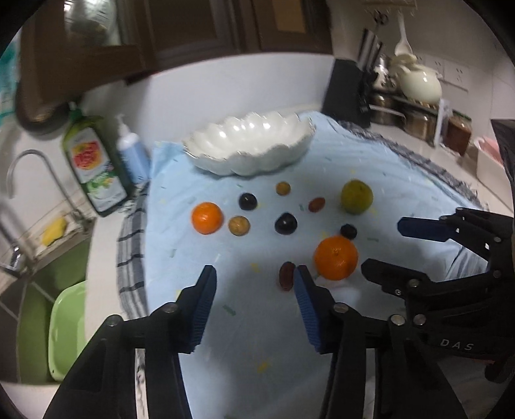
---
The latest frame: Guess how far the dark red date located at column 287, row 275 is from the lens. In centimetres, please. Roughly 19.8 cm
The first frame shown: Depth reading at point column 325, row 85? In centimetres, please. Roughly 61.5 cm
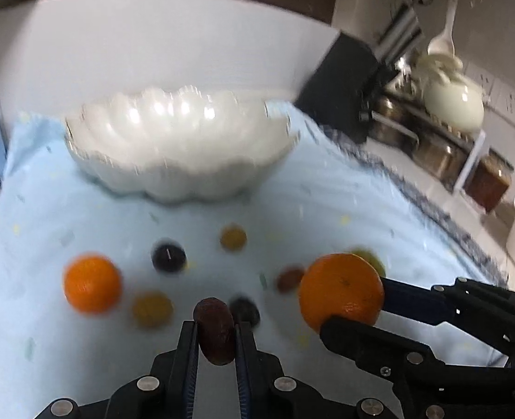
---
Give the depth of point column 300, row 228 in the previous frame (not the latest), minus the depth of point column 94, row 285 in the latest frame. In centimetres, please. 9.8 cm
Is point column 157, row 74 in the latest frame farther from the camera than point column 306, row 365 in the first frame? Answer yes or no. Yes
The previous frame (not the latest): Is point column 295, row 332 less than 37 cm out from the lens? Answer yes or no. Yes
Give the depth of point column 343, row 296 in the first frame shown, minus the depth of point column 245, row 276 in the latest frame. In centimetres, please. -6.1 cm
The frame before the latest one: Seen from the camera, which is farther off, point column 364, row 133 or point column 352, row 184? Point column 364, row 133
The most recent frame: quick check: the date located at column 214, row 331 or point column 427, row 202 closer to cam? The date located at column 214, row 331
